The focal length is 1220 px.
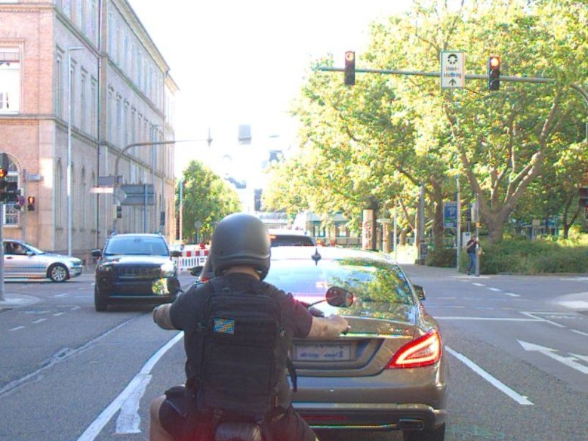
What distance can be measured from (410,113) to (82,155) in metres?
16.5

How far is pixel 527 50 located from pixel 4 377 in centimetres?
3815

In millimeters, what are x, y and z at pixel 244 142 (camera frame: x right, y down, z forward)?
(-2114, -3180, 52009)

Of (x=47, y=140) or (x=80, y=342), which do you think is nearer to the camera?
(x=80, y=342)

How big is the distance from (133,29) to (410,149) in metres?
17.6

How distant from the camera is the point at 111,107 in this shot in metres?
63.4

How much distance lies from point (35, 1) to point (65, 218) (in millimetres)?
8643

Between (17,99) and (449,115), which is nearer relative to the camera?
(17,99)

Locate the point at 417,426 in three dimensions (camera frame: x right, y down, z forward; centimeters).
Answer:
(82, 131, 810)

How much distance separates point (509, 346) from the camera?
17.9 metres

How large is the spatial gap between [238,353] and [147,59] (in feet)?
249

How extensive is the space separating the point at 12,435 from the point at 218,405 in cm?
540

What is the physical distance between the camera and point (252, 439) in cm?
458

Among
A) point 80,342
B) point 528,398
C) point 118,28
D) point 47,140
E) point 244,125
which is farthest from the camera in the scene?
point 118,28

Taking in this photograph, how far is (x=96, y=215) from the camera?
2358 inches

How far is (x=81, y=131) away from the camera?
5579cm

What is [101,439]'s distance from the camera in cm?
935

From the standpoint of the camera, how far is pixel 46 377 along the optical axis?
13.8m

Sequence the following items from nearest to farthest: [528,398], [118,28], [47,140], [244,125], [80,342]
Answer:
[528,398] → [80,342] → [47,140] → [244,125] → [118,28]

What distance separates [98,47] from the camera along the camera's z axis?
6040cm

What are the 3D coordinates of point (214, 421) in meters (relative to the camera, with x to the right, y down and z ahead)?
(-0.32, 0.78, 4.93)

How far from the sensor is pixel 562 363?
1542 cm

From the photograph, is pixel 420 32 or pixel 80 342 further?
pixel 420 32
